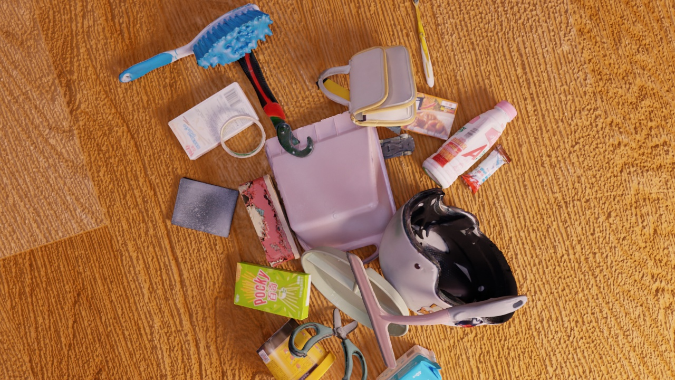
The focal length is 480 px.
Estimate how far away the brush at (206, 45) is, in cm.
92.4
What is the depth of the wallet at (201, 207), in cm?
96.2
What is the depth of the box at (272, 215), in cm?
92.1
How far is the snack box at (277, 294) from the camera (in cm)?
93.3
